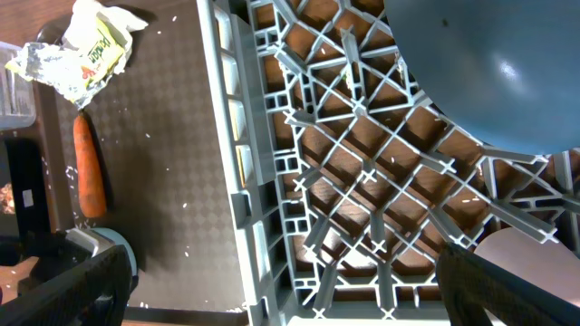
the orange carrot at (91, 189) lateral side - Left
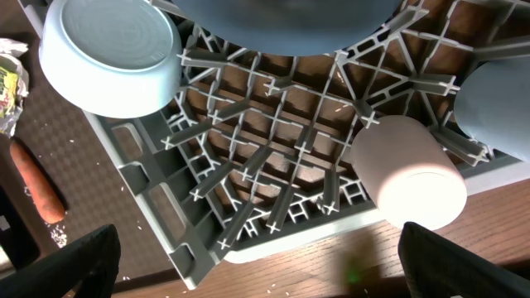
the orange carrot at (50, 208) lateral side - Left
